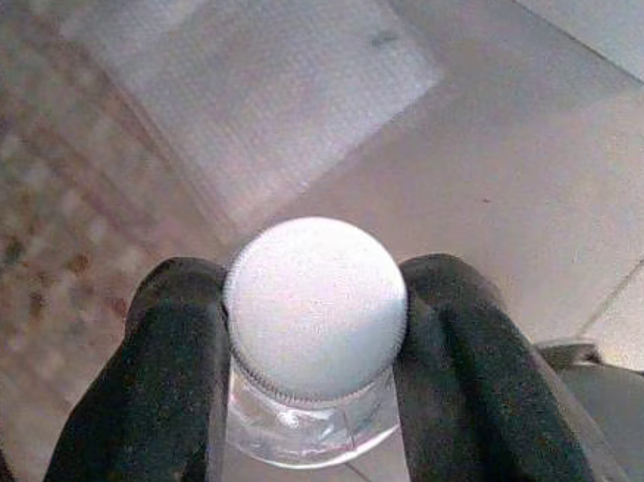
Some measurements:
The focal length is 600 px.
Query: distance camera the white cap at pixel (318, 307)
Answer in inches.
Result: 3.4
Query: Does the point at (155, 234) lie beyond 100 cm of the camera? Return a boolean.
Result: False
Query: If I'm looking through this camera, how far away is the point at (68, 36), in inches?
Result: 26.4
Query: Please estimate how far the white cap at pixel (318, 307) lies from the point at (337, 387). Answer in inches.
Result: 0.5
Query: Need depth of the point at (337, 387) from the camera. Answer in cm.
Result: 8.4
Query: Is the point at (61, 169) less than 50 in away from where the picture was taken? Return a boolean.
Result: True
